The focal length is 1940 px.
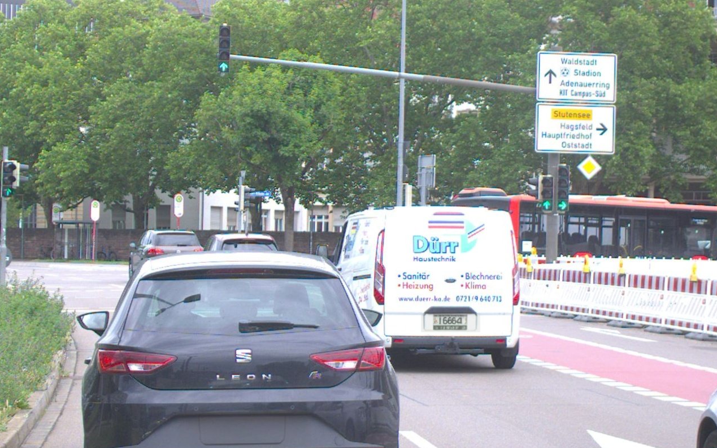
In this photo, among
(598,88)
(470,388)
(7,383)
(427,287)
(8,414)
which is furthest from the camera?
(598,88)

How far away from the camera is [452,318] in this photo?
22.4m

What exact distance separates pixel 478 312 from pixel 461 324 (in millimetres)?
245

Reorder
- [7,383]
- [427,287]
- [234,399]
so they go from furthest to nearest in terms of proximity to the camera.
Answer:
[427,287]
[7,383]
[234,399]

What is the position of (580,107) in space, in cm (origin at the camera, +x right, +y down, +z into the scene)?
(525, -275, 4612)

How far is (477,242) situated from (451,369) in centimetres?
175

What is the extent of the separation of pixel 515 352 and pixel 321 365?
45.7 ft

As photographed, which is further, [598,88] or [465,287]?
[598,88]

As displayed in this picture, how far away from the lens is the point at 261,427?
31.2ft

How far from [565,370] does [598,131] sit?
75.6 ft

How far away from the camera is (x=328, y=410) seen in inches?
375

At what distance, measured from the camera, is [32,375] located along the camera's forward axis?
1590 centimetres

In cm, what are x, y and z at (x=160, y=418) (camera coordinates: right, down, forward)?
(-97, 95, 951)

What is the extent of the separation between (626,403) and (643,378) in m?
3.68

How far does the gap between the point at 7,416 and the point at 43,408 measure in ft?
5.67

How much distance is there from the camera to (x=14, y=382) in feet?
51.9

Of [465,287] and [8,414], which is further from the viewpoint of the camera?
[465,287]

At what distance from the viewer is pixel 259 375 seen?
9.51 metres

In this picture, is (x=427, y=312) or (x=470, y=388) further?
(x=427, y=312)

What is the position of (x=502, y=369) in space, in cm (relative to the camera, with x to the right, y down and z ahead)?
(174, 175, 2352)

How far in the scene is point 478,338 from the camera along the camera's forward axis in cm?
2258

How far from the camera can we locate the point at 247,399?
9494 mm

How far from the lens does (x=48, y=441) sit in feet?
48.4
